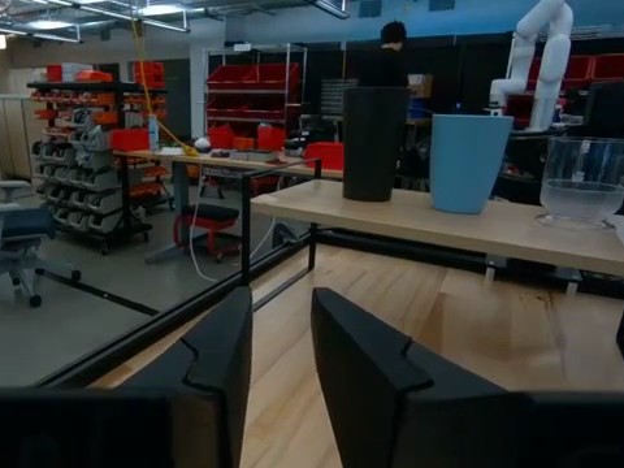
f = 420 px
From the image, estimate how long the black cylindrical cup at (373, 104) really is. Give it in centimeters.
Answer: 12.7 cm
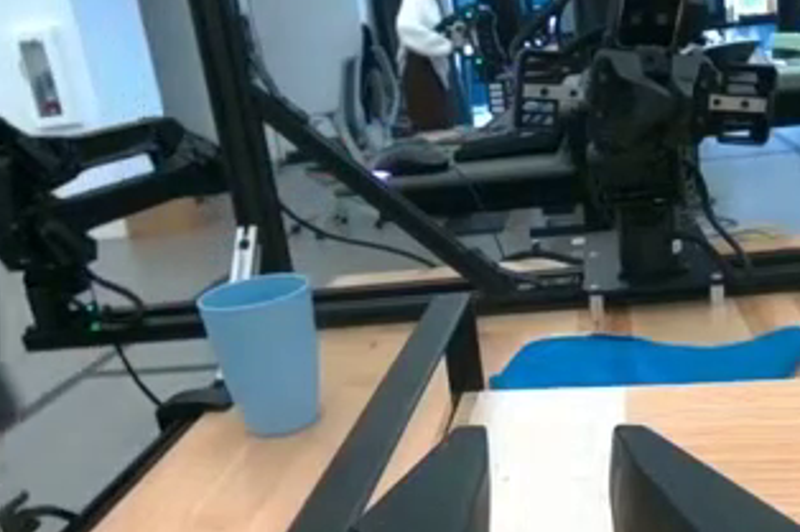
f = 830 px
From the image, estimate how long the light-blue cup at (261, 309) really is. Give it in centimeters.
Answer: 11.7 cm
